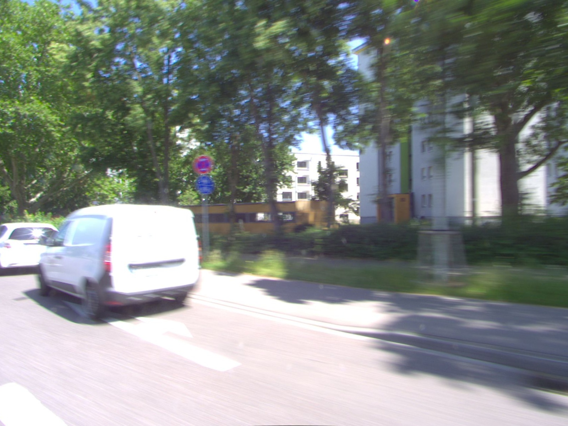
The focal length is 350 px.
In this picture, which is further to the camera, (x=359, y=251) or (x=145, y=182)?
(x=145, y=182)

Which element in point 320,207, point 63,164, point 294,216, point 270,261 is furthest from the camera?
point 63,164

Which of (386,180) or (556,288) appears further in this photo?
(386,180)

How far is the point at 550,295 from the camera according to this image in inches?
220

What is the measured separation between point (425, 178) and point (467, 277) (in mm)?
30844

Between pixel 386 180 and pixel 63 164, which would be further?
pixel 63 164

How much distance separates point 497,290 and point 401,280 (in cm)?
178

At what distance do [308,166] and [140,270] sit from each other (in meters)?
62.9

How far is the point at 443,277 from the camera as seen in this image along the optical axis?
6937 mm

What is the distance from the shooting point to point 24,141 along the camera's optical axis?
3071cm

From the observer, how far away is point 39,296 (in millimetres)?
7179

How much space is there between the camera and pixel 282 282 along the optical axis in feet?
27.1

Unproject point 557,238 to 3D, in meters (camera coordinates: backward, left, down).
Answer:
(-8.99, -7.21, 0.64)

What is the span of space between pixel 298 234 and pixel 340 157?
56712 millimetres

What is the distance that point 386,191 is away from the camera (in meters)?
12.4

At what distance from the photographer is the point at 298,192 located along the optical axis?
67403mm

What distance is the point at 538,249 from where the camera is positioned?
910 cm

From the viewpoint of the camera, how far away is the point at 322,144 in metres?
13.1

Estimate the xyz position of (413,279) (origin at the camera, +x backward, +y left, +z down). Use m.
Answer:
(-7.15, -2.70, 1.33)

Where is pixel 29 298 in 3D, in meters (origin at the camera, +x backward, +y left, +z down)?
(-7.11, 5.12, 1.65)

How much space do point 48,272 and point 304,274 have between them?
5.42 meters

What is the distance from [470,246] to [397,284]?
424 centimetres

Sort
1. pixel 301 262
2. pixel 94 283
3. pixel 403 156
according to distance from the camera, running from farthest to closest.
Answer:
pixel 403 156 > pixel 301 262 > pixel 94 283
